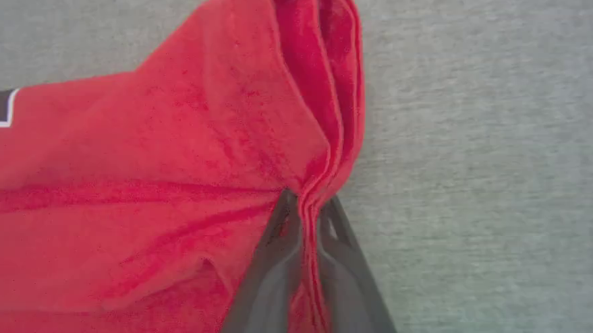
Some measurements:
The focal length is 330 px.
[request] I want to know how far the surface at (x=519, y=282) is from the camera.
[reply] 9.4 cm
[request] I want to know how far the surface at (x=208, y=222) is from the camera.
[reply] 11.3 cm
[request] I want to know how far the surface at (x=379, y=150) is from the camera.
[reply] 10.7 cm
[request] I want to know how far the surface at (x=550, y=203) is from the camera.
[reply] 9.5 cm
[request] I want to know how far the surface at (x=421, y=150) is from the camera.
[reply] 10.4 cm
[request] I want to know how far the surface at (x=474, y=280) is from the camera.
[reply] 9.6 cm
